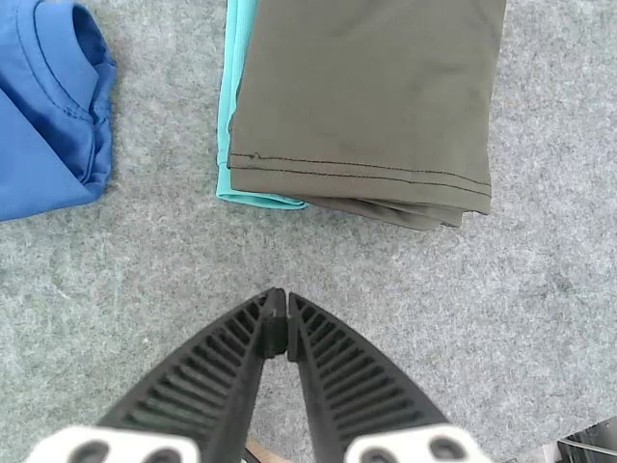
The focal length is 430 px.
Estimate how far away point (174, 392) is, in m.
0.09
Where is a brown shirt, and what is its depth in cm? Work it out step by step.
Location: (366, 87)
Edge pixels: (220, 96), (489, 117)
Span in pixels = √((489 − 220)² + (117 − 96)²) = 270 px
True span ≈ 16.1 cm
Distance from the camera = focal length × true span / span in pixels = 430 × 16.1 / 270 = 25.6 cm
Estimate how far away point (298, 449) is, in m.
0.26
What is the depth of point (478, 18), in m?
0.26
